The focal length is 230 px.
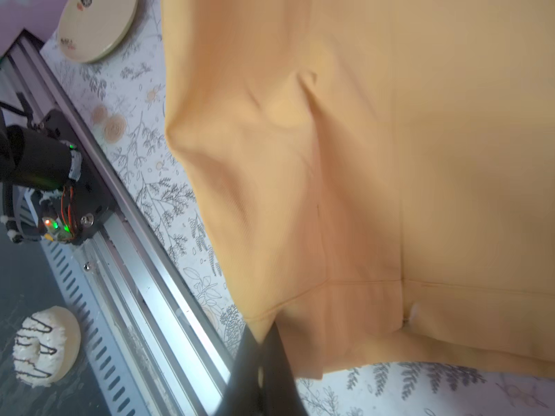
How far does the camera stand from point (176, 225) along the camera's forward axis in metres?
0.250

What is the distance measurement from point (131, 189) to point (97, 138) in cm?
10.0

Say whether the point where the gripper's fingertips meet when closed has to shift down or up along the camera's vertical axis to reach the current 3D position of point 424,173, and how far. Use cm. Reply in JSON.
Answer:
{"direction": "up", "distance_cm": 7.0}

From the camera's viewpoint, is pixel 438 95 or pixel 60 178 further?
pixel 60 178

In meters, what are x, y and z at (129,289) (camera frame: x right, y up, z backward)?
(-0.165, -0.084, -0.250)

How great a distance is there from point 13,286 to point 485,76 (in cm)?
53.9

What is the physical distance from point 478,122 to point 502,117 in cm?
1.4

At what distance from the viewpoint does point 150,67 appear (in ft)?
0.973

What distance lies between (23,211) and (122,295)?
21.4 cm

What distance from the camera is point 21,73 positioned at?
1.198 feet

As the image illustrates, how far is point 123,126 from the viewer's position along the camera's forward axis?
292 mm

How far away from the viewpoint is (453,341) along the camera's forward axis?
17.2cm

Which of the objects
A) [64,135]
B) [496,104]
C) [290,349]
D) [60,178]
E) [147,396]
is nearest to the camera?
[290,349]

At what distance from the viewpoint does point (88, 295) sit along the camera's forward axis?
26.1 centimetres

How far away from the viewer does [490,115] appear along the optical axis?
162 millimetres

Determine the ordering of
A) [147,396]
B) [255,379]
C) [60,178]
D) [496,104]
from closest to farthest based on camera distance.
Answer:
1. [255,379]
2. [496,104]
3. [147,396]
4. [60,178]

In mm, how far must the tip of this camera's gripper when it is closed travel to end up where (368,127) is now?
141

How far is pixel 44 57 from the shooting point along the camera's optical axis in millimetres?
359

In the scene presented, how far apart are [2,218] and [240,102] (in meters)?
0.386

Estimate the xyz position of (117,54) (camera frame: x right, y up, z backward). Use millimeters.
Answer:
(-231, 207, -316)

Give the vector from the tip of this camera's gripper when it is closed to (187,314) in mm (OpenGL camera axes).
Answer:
(-84, -52, -136)

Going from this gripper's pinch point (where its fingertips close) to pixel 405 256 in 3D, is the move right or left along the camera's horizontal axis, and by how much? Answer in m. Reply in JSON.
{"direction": "right", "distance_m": 0.098}

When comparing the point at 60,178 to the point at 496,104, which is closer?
the point at 496,104

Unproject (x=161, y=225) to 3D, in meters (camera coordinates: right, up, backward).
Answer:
(-0.132, -0.018, -0.255)

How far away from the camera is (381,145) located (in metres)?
0.165

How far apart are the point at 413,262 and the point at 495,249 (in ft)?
0.164

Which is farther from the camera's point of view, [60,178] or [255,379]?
[60,178]
